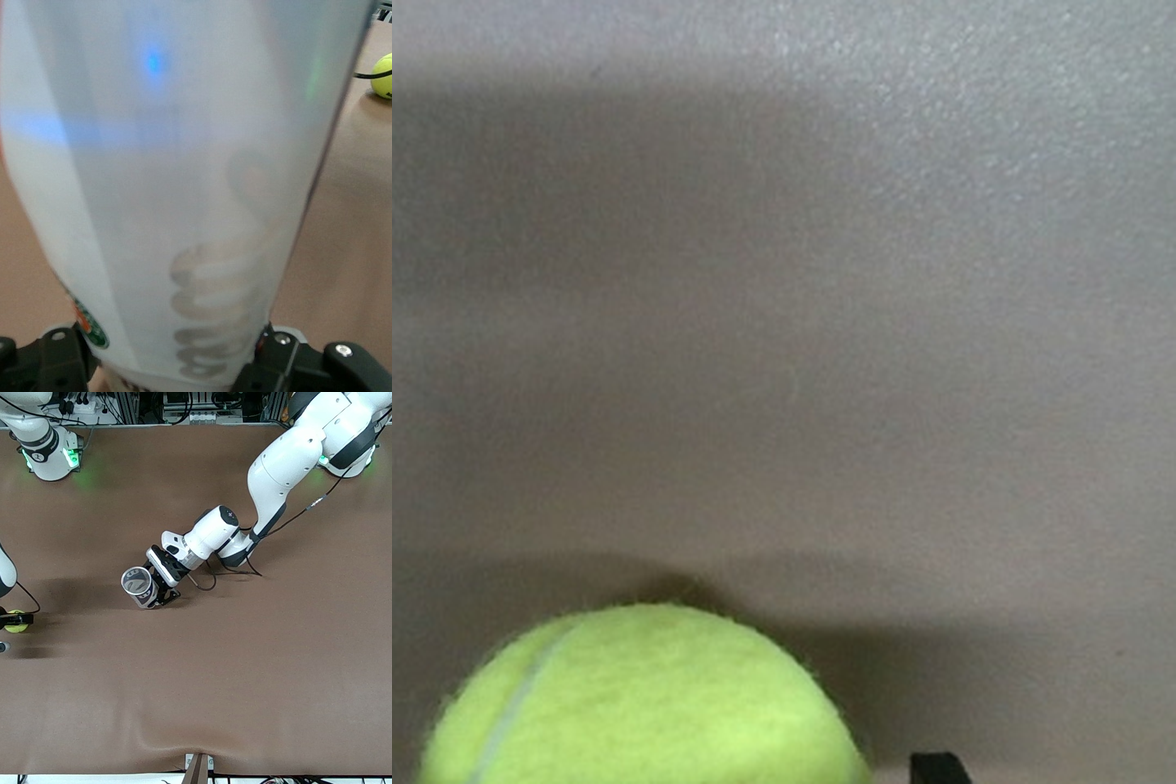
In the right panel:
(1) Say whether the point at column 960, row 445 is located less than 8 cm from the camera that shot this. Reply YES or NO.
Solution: NO.
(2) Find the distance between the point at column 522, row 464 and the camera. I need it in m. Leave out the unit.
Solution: 0.15
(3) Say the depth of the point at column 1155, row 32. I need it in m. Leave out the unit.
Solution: 0.14
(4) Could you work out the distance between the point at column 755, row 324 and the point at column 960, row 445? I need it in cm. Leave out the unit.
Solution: 4
